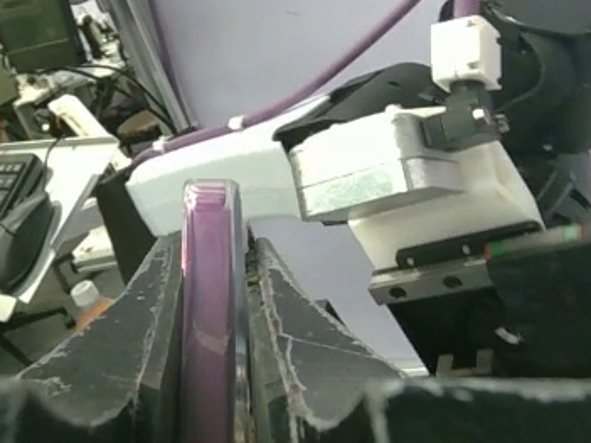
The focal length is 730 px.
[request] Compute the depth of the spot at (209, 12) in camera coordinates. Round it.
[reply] 74 cm from the camera.
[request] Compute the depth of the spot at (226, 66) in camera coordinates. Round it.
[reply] 77 cm from the camera.
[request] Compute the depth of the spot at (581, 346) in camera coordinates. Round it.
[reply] 24 cm from the camera.
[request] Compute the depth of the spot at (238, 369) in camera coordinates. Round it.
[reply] 11 cm from the camera.
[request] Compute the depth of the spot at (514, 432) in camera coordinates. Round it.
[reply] 4 cm from the camera.
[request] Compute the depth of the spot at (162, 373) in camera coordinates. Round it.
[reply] 8 cm from the camera.
